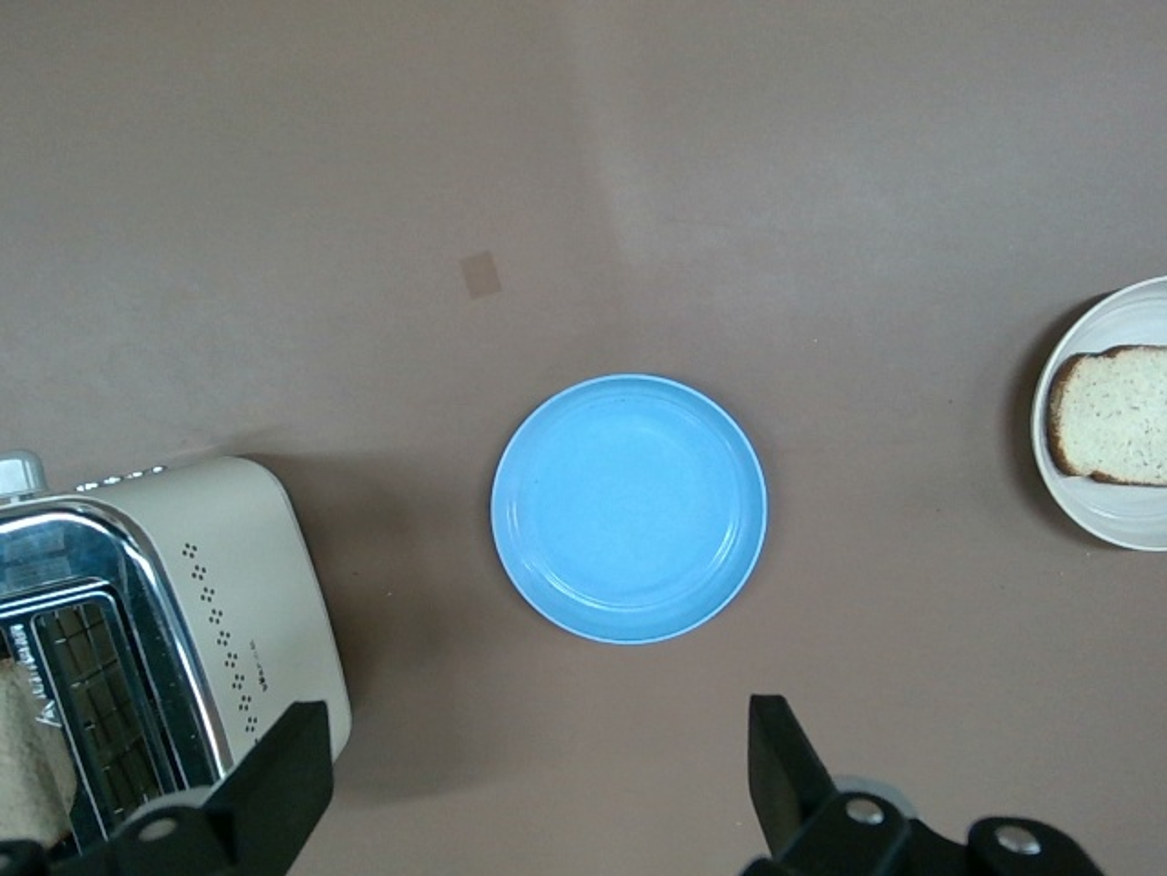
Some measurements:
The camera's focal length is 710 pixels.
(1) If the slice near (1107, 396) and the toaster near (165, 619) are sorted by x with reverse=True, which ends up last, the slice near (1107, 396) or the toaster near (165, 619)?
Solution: the toaster
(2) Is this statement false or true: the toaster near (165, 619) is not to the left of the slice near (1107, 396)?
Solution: false
